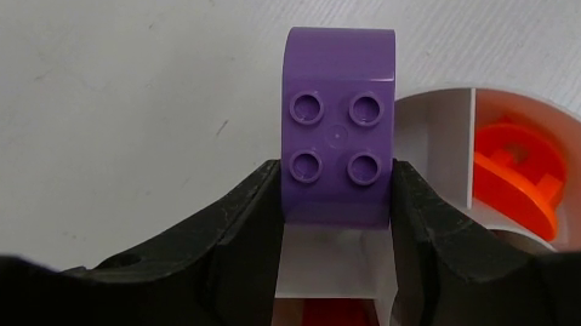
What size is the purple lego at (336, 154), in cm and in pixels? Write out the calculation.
Real size ≈ 5.9 cm
Opposite edges: (334, 225), (340, 30)
Size in pixels = √((340 - 334)² + (225 - 30)²) = 195 px
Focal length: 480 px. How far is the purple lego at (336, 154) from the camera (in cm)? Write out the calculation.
Distance from the camera = focal length · real size / size in pixels = 480 · 5.9 / 195 = 14.5 cm
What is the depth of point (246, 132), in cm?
25.1
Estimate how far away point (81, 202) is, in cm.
24.6
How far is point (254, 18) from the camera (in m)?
0.25
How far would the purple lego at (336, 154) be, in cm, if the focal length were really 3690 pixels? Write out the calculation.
Distance from the camera = focal length · real size / size in pixels = 3690 · 5.9 / 195 = 111.6 cm
